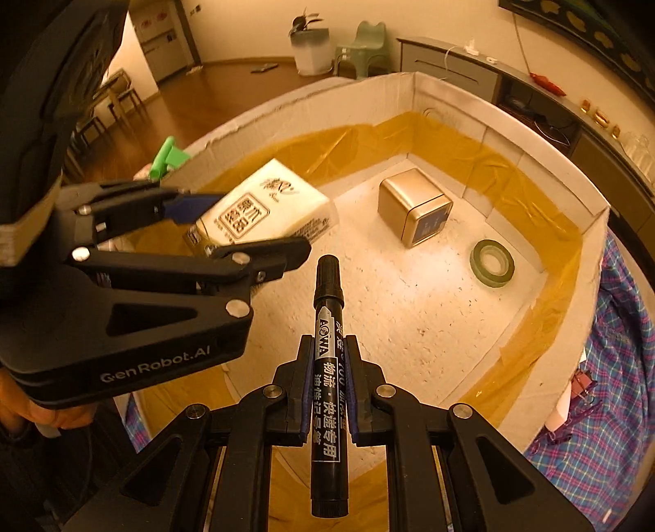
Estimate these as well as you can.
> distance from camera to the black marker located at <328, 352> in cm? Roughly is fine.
10 centimetres
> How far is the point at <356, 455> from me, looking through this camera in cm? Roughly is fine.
15 centimetres
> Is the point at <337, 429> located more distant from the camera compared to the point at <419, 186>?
no
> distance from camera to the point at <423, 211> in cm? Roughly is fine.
19 centimetres
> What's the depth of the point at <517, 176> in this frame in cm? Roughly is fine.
17 centimetres
